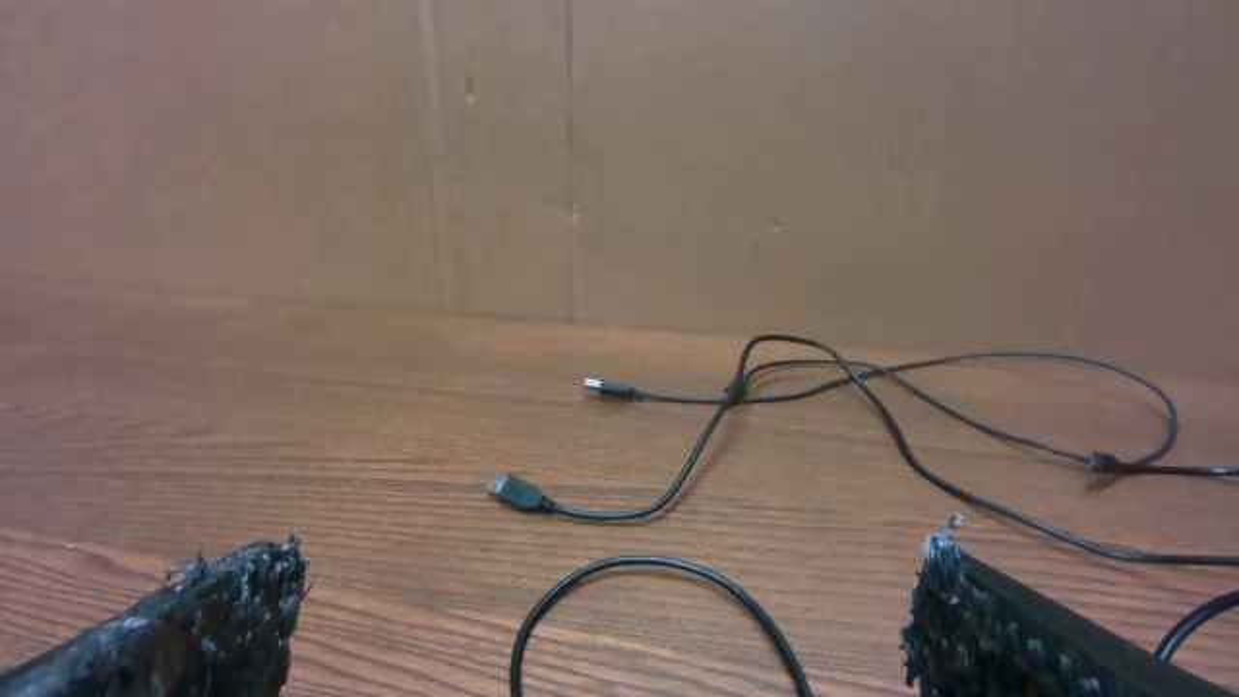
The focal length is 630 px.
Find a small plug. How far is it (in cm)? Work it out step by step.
Location: (510, 486)
Endpoints: (489, 478), (550, 509)
Size in pixels = √((550 − 489)² + (509 − 478)²) = 68 px
Real size ≈ 4.5 cm
Depth = focal length × real size ÷ size in pixels = 630 × 4.5 ÷ 68 = 41.7 cm
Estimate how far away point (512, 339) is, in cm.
62.2
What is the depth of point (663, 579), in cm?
33.8
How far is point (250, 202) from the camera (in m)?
0.68
